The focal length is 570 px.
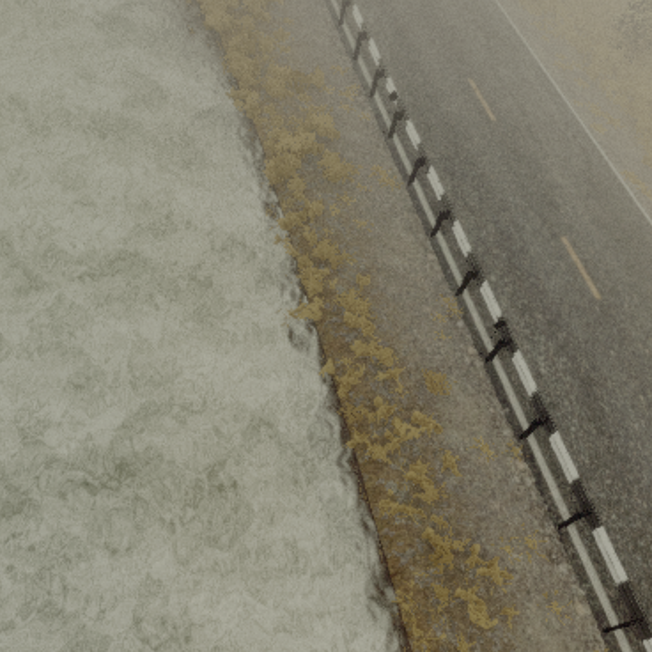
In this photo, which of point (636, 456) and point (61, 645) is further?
point (636, 456)

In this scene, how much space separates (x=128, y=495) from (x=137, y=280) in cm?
522

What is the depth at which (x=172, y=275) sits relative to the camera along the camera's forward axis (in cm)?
1376

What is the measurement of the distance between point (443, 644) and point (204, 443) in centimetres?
581

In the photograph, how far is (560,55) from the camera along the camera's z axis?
23086 mm

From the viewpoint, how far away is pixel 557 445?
10.9 m

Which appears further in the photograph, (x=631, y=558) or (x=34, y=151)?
(x=34, y=151)

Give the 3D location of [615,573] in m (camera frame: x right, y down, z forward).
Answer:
(5.28, 4.50, 9.52)

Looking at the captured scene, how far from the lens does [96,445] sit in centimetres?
1085

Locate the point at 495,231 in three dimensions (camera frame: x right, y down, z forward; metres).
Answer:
(4.61, -2.46, 15.56)

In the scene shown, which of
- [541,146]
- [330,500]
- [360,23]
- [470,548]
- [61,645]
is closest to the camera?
[61,645]

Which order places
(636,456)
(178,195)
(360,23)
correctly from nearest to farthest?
(636,456), (178,195), (360,23)

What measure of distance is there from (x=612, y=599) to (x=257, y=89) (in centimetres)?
1638

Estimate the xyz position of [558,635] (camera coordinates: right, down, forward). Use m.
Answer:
(4.19, 5.56, 9.31)

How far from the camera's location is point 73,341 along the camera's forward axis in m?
12.2

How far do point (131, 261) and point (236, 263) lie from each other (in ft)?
7.85

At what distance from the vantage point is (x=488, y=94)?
19778 mm

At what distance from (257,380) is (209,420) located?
1.39m

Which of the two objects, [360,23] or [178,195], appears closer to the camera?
[178,195]

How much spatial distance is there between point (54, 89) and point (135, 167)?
148 inches

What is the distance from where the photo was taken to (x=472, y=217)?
51.8 feet

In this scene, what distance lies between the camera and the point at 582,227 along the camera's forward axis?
16.3m

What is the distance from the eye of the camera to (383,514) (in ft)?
34.0
